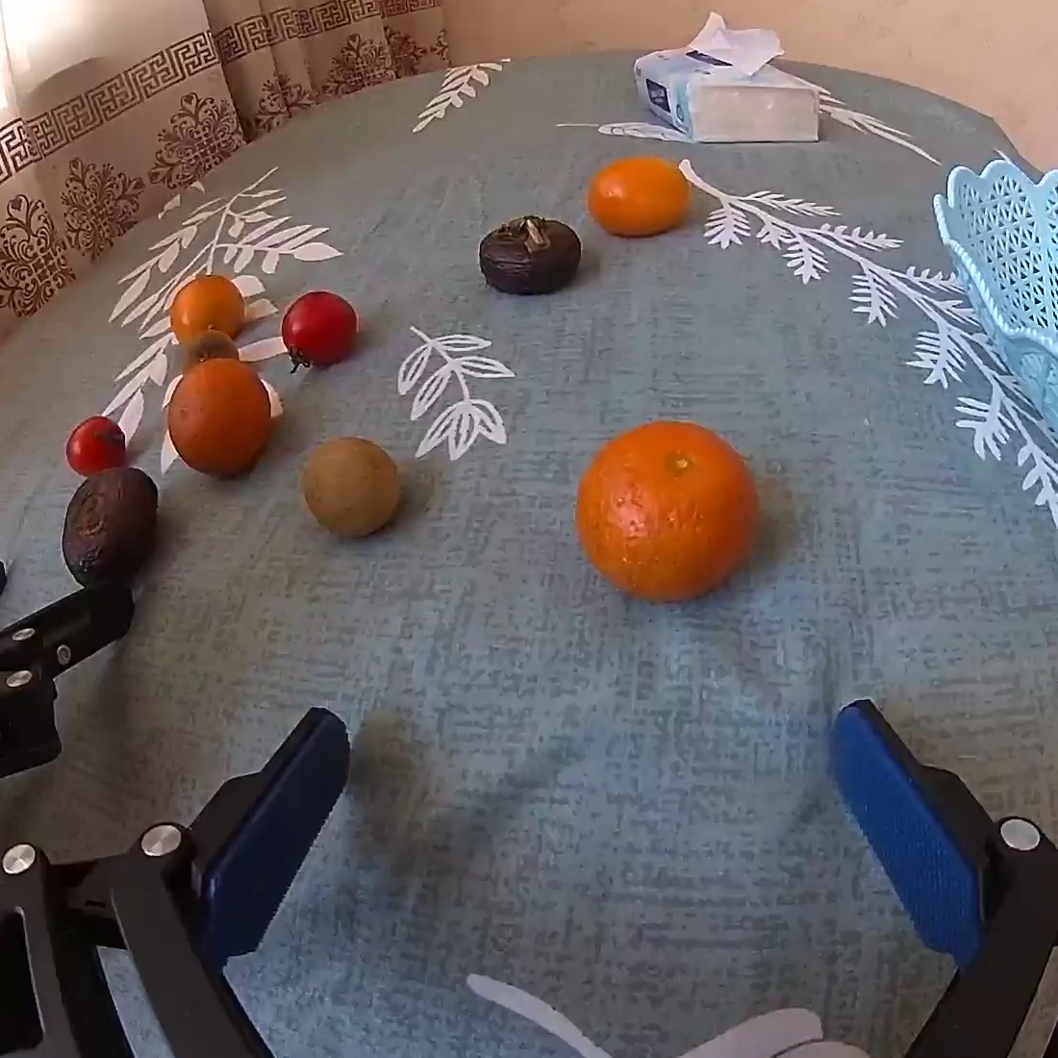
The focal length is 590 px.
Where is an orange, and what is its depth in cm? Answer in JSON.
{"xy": [666, 510], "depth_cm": 11.2}
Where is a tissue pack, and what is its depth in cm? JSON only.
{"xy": [726, 96], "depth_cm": 27.4}
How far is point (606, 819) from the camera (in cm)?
10.1
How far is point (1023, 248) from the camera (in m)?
0.175
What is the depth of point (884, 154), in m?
0.292
